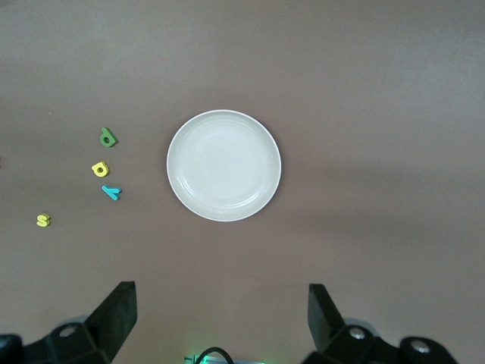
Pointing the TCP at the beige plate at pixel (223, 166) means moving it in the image up.
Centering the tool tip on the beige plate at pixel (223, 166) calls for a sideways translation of 2 cm to the left.
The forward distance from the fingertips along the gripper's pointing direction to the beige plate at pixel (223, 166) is 37 cm.
